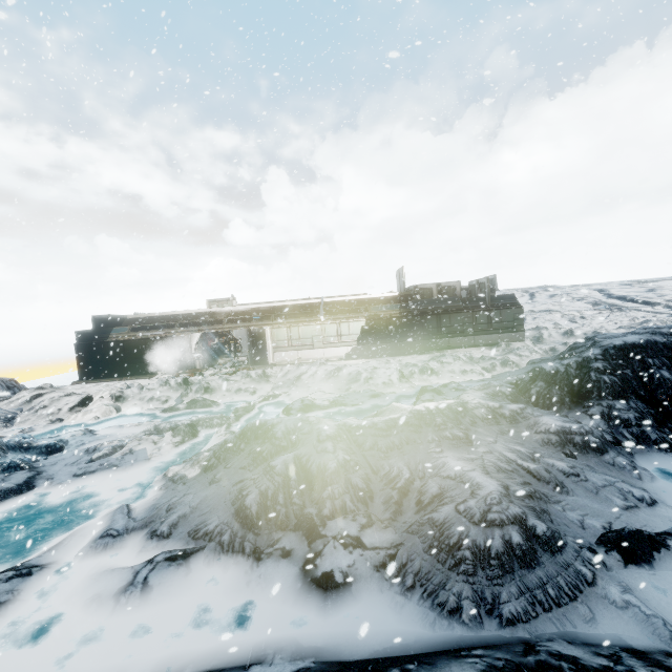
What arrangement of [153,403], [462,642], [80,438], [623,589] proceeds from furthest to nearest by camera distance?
1. [153,403]
2. [80,438]
3. [623,589]
4. [462,642]

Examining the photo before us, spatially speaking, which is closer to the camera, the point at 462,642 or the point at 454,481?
the point at 462,642

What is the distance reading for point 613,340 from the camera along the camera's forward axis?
508 inches

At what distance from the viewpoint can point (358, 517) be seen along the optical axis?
257 inches

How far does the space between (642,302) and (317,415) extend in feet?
128

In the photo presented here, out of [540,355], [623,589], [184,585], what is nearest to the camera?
[623,589]

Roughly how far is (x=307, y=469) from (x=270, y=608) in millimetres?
2662

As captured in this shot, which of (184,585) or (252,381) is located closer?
(184,585)

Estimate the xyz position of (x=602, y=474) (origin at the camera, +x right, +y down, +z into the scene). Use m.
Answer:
(6.08, 3.16, 7.68)

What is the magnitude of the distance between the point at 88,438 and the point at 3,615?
984cm

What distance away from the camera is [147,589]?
574 centimetres

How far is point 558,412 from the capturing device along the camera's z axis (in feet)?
36.9

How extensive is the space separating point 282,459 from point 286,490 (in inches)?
34.7

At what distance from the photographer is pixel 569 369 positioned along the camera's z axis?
1234 cm

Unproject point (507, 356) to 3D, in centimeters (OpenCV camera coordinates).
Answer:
(1025, 122, 2006)

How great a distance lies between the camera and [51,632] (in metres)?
5.32

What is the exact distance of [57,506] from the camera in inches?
363

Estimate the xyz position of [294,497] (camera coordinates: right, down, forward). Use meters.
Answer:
(-0.87, 3.39, 7.07)

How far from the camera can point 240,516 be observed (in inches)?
273

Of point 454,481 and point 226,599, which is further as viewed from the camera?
point 454,481

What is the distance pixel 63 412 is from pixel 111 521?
13.9 m

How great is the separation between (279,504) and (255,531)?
2.14 ft

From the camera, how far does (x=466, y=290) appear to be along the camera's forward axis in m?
36.9
